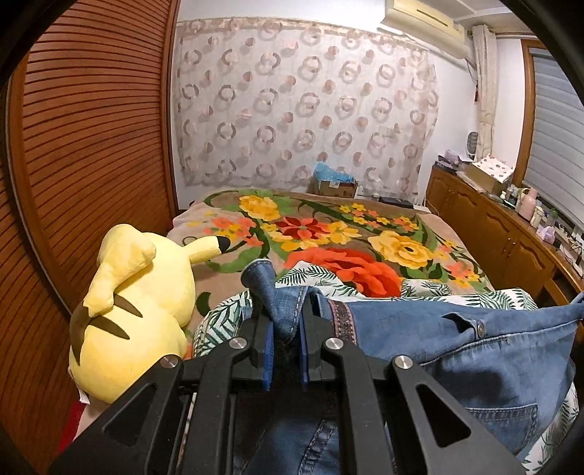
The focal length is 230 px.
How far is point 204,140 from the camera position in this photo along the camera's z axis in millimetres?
1573

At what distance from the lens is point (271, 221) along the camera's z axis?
35.71 inches

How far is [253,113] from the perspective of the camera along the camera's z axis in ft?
4.876

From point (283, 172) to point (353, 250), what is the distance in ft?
3.791

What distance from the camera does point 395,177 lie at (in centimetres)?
177.5

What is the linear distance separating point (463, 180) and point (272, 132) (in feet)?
5.296

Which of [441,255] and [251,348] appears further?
[441,255]

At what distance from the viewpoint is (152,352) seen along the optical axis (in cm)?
26.8

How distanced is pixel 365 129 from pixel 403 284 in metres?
1.439

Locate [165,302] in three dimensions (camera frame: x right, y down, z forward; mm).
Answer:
(-220, 104, 359)

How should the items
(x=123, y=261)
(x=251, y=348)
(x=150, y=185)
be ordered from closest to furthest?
(x=251, y=348) → (x=123, y=261) → (x=150, y=185)

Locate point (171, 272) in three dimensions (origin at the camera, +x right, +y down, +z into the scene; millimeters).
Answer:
(-224, 52, 398)

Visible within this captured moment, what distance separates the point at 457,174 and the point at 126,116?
218.2 centimetres

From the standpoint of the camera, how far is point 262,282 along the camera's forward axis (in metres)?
0.096

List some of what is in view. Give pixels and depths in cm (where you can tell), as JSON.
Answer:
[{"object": "ring-patterned curtain", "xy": [302, 106]}, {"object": "bed", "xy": [365, 234], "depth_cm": 93.3}]

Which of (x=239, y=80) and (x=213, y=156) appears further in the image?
(x=213, y=156)

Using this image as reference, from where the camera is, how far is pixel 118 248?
0.310 m

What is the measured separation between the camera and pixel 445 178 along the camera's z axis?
1570 mm
